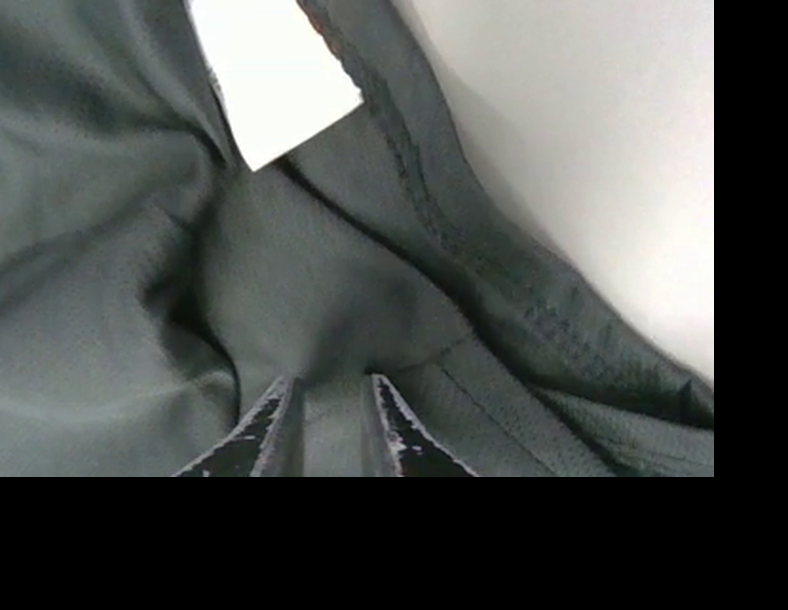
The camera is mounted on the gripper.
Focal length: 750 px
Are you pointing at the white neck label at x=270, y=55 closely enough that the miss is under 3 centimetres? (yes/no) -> No
